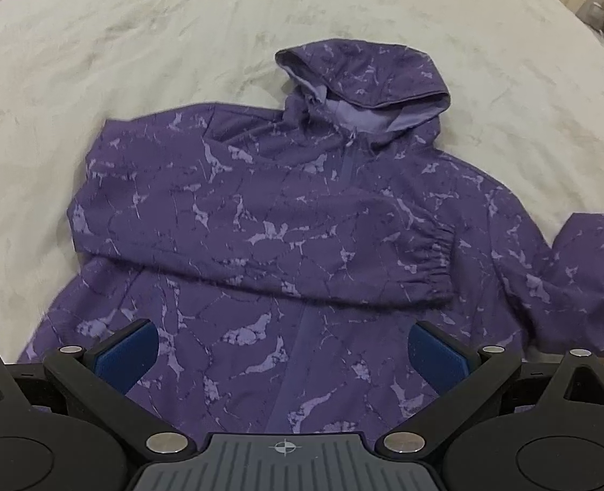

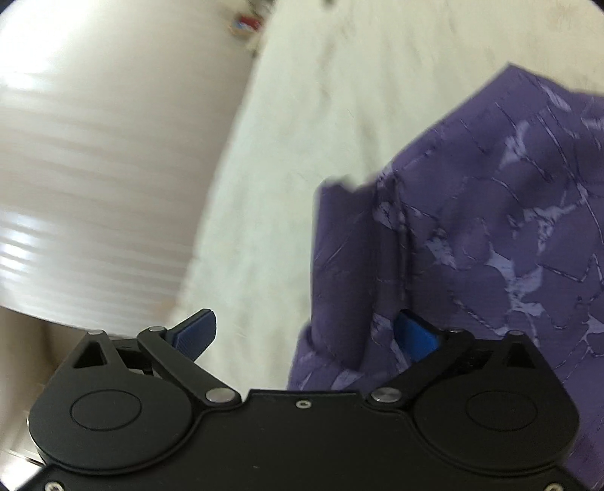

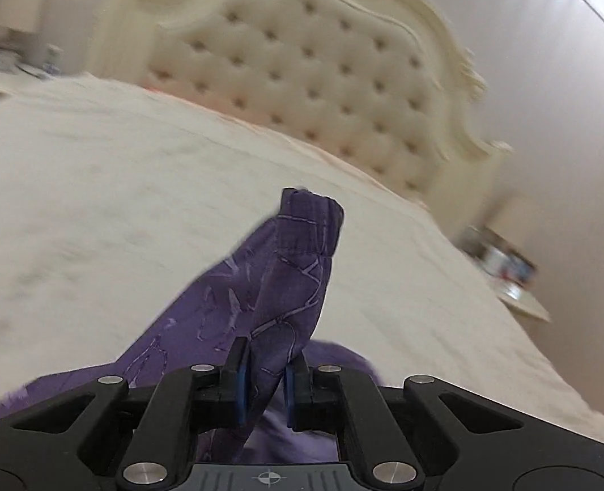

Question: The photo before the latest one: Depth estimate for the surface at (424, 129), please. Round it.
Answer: about 25 cm

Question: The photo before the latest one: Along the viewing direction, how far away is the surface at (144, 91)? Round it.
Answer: about 117 cm

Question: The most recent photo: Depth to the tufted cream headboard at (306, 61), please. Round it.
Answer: about 146 cm

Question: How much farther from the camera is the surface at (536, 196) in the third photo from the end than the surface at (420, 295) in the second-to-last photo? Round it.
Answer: 20 cm

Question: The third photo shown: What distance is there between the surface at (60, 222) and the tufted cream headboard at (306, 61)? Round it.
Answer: about 117 cm

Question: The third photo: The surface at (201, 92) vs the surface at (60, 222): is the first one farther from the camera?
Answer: yep

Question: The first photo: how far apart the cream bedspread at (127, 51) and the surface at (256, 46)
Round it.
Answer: about 18 cm

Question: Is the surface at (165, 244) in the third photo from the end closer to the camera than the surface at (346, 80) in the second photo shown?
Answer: yep

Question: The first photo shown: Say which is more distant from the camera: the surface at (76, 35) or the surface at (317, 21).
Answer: the surface at (317, 21)

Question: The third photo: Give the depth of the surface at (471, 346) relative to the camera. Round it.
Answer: about 87 cm

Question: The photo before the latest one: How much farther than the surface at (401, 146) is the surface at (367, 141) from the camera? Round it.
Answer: about 5 cm

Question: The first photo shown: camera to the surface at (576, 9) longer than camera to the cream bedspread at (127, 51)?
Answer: yep

